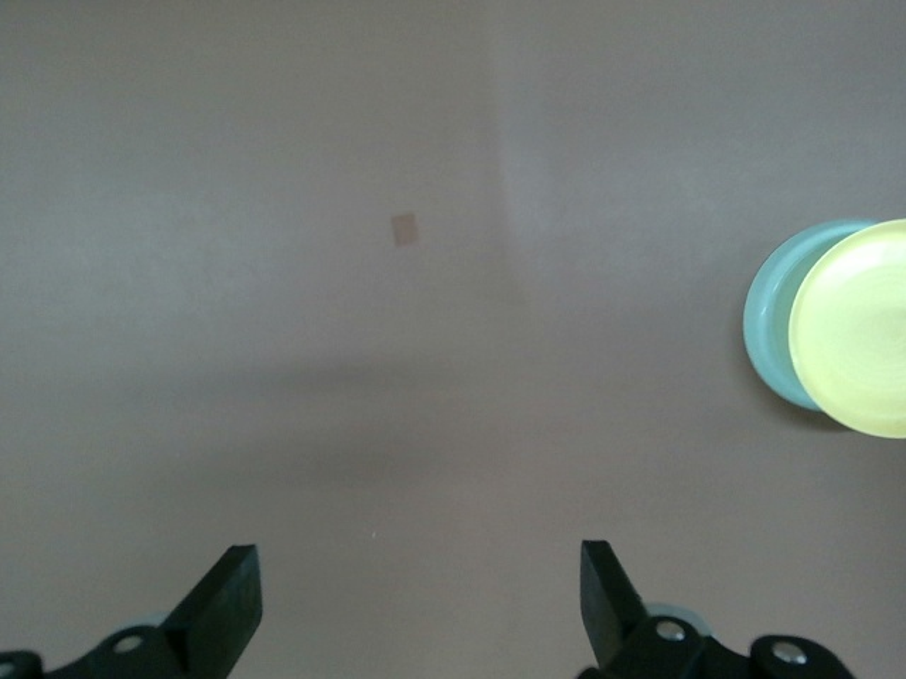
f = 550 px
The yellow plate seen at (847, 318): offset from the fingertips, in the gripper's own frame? Right: 32.1 cm, then up: 6.0 cm, then forward: 27.7 cm.
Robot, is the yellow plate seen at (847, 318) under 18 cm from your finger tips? No.
